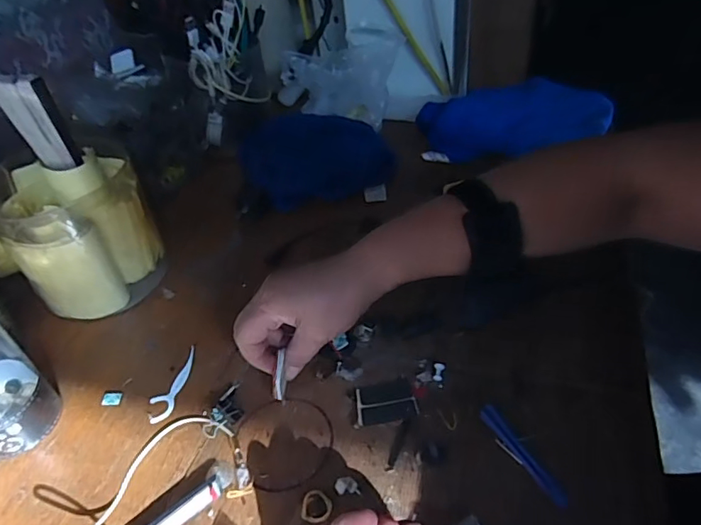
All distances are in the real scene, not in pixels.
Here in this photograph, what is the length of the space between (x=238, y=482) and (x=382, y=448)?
0.337 ft

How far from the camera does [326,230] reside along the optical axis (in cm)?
55.0

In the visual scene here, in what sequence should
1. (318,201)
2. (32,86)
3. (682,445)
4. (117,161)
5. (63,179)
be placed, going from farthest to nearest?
(682,445) > (318,201) > (117,161) > (63,179) > (32,86)

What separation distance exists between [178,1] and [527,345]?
523 millimetres

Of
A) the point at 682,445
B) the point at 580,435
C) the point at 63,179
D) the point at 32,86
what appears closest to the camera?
the point at 580,435

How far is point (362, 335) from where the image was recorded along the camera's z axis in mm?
442

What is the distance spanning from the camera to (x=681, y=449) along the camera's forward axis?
1066 millimetres

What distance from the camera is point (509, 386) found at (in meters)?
0.39

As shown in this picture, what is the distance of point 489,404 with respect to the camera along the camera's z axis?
1.227 feet

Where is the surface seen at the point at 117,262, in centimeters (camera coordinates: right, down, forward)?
(-22.0, 0.1, 49.7)

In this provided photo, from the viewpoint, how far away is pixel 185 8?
0.59 m

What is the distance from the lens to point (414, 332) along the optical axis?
436 mm

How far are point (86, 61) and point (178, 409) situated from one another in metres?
0.55

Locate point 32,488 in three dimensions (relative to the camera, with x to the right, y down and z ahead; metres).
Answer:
(-0.225, 0.161, 0.373)

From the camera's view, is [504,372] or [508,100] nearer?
[504,372]

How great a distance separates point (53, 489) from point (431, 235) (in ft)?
1.06

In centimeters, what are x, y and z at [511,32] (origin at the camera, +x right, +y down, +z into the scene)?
(54.3, -77.3, 172.9)

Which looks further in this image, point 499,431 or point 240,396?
point 240,396

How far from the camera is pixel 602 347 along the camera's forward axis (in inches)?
15.79

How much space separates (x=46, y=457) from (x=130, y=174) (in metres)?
0.25

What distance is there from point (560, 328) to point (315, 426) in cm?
21.4

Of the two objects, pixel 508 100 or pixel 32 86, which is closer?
pixel 32 86

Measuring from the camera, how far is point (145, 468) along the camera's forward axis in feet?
1.23
